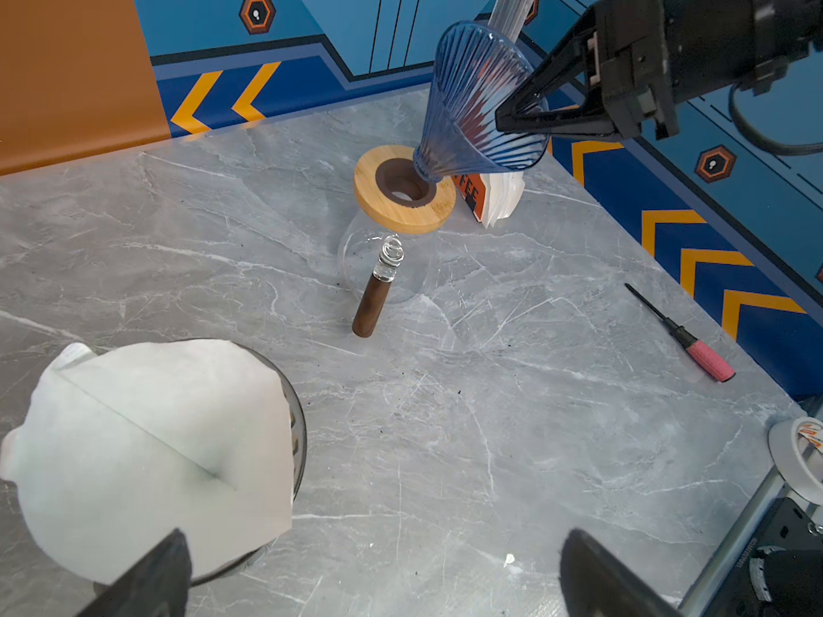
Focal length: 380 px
To move the white filter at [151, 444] onto the spot of the blue dripper by the shortest path, which way does it go in the image, left or right?
Answer: Right
With sorted(objs, key=lambda o: o.x), would the white filter appear before or after a detection at the image's centre column?
Answer: Before
